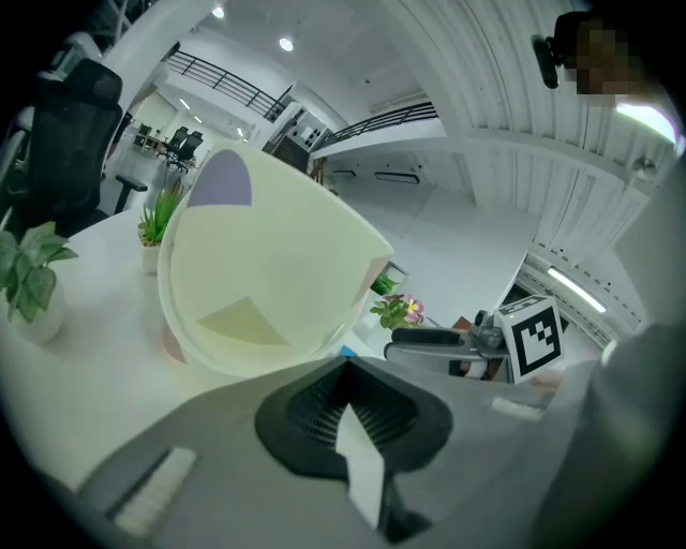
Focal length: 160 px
distance camera the container located at (269, 269)
No need to be exact.
Answer:
13 cm
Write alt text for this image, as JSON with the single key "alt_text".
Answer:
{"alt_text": "Wide-angle gripper view of a white tabletop with small potted plants and a pale curved object, inside a bright, high-ceilinged office."}
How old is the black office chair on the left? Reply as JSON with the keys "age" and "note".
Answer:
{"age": null, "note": "The chair's age can't be told from the photo."}
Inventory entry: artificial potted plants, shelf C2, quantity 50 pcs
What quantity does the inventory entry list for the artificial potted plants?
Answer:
50 pcs
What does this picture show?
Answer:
A fisheye view from a gripper over a white table with potted plants and a large pale object with coloured shapes on it, in a bright white room with office chairs and a railed upper level.
